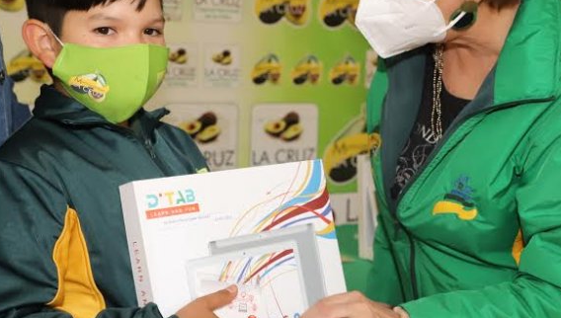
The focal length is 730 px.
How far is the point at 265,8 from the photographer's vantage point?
2.56 metres

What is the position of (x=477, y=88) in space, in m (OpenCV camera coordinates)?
(0.42, -0.15, 1.55)

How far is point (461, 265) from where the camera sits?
1.48 m

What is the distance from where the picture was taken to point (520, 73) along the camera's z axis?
1336 millimetres

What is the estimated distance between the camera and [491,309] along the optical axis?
1.27m

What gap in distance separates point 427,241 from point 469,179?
196 millimetres

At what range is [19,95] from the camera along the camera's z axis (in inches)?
90.2

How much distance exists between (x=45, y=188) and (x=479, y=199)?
78 centimetres

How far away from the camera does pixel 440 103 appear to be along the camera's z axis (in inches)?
63.6

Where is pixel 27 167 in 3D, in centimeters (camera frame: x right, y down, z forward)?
(-39, 1, 116)

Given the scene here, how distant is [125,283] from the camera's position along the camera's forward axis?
4.00 ft

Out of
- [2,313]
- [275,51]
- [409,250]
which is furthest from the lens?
[275,51]

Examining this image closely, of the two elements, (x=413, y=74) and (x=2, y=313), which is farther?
(x=413, y=74)

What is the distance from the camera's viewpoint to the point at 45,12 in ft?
4.21

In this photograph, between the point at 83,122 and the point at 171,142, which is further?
the point at 171,142

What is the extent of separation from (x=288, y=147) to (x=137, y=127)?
4.22 feet

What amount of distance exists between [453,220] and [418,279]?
233mm

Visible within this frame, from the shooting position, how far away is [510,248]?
144 cm

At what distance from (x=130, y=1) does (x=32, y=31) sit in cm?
18

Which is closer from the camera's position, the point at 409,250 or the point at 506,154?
the point at 506,154

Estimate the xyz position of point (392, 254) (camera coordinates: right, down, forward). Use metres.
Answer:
(0.27, 0.23, 1.74)

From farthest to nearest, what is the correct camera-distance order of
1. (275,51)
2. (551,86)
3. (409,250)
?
(275,51)
(409,250)
(551,86)

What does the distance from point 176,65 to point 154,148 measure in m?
1.08
